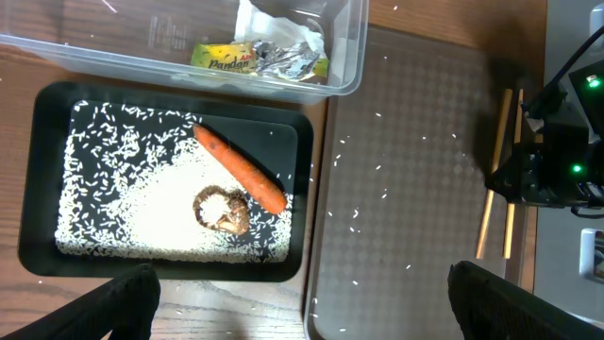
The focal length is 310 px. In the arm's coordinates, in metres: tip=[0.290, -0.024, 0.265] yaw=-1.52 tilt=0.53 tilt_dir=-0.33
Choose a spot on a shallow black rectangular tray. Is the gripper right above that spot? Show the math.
Shallow black rectangular tray: at (44, 261)
Spot straight below the gripper: (254, 205)
Gap right in the picture ≈ -0.215 m
Gap up in the picture ≈ -0.056 m
Picture right, in the arm's axes = (cos(yaw), sin(yaw)) = (cos(-1.52), sin(-1.52)) = (0.051, -0.999)
Picture up, in the arm's axes = (-sin(yaw), cos(yaw)) = (0.999, 0.051)
Move = gap right · picture right + gap up · picture up = -0.215 · (0.051, -0.999) + (-0.056) · (0.999, 0.051) = (-0.067, 0.212) m
New position = tip + move = (0.290, -0.024) + (-0.067, 0.212) = (0.223, 0.188) m
Length of the move = √((-0.067)² + 0.212²) = 0.222 m
Lined up (within 0.02 m)? 0.222 ≥ 0.02, so no
